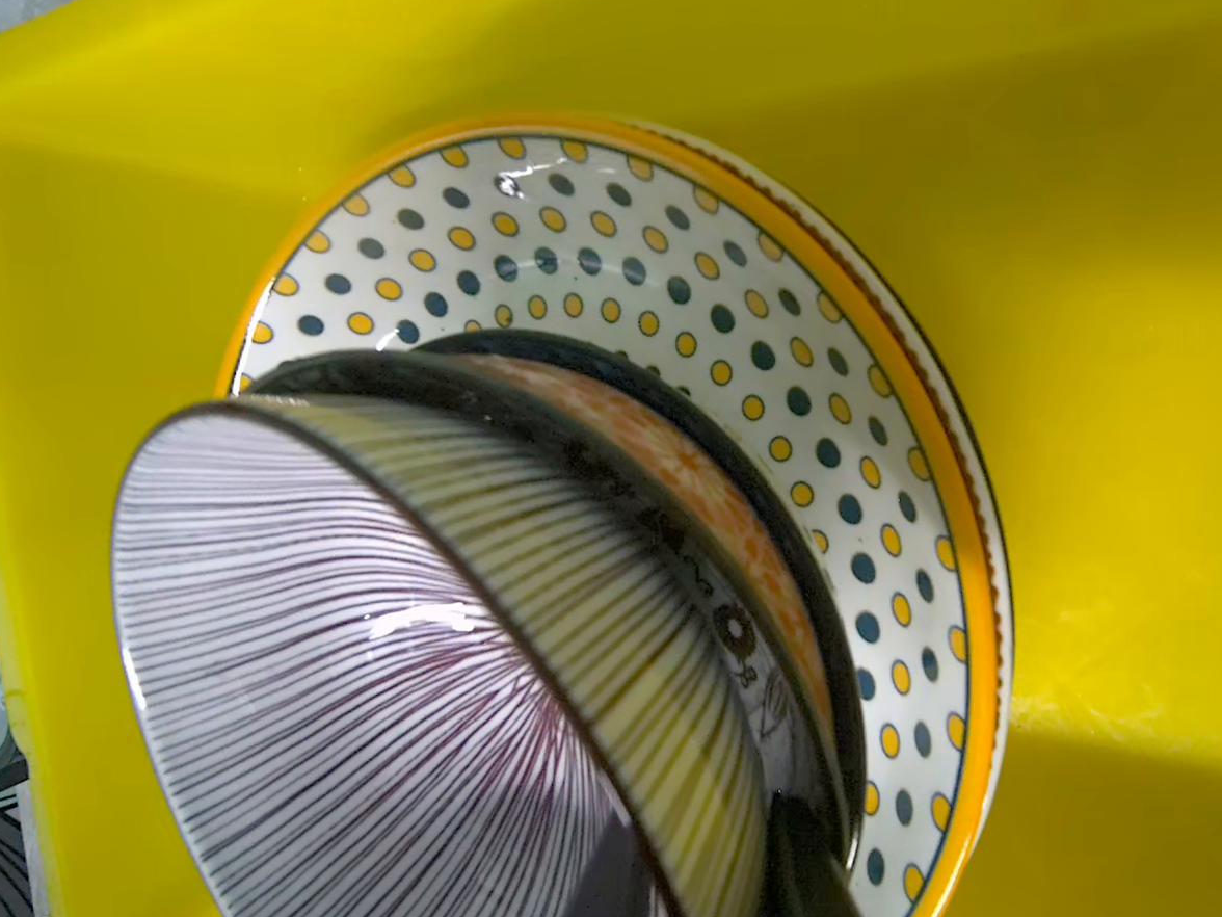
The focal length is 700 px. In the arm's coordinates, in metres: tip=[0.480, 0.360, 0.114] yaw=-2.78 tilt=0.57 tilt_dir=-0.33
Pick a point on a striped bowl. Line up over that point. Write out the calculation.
Striped bowl: at (457, 754)
Going straight down, the gripper lands at: (865, 601)
Offset right in the picture ≈ -0.059 m
Offset up in the picture ≈ -0.013 m
Picture right, in the arm's axes = (cos(yaw), sin(yaw)) = (cos(-2.78), sin(-2.78)) = (-0.935, -0.354)
Picture up, in the arm's axes = (-sin(yaw), cos(yaw)) = (0.354, -0.935)
Move = offset right × picture right + offset up × picture up = -0.059 × (-0.935, -0.354) + (-0.013) × (0.354, -0.935) = (0.051, 0.033) m
New position = tip + move = (0.480, 0.360) + (0.051, 0.033) = (0.531, 0.393) m
Distance to move = √(0.051² + 0.033²) = 0.061 m
Lined up before the move (within 0.02 m)? 0.061 ≥ 0.02, so no
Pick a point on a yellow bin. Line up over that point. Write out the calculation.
Yellow bin: at (1219, 104)
Going straight down, the gripper lands at: (865, 601)
Offset right in the picture ≈ 0.067 m
Offset up in the picture ≈ 0.105 m
Picture right, in the arm's axes = (cos(yaw), sin(yaw)) = (cos(-2.78), sin(-2.78)) = (-0.935, -0.354)
Picture up, in the arm's axes = (-sin(yaw), cos(yaw)) = (0.354, -0.935)
Move = offset right × picture right + offset up × picture up = 0.067 × (-0.935, -0.354) + 0.105 × (0.354, -0.935) = (-0.025, -0.122) m
New position = tip + move = (0.480, 0.360) + (-0.025, -0.122) = (0.455, 0.238) m
Distance to move = √((-0.025)² + (-0.122)²) = 0.125 m
Lined up before the move (within 0.02 m)? 0.125 ≥ 0.02, so no
